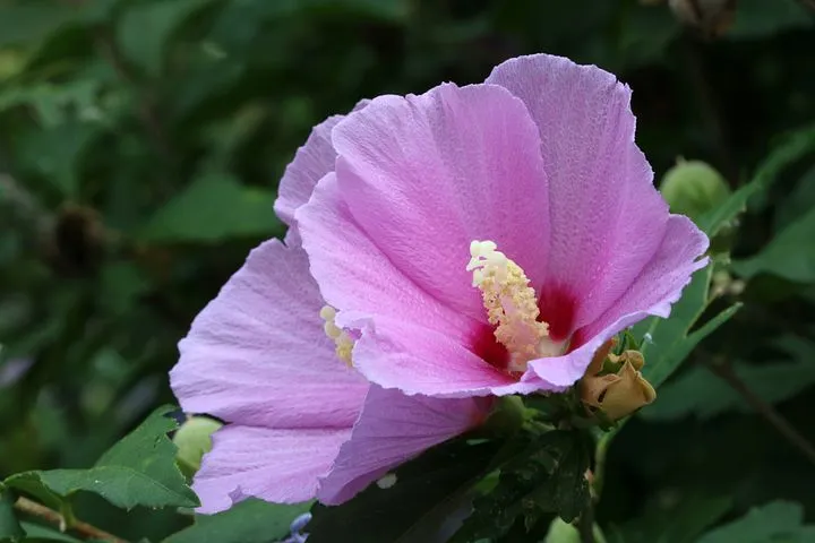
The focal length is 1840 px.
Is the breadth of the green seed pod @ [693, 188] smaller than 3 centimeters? yes
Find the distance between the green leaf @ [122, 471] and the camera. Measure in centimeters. 37.4
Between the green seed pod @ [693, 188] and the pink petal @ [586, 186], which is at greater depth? green seed pod
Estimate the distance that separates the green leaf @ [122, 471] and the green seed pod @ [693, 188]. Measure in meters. 0.183
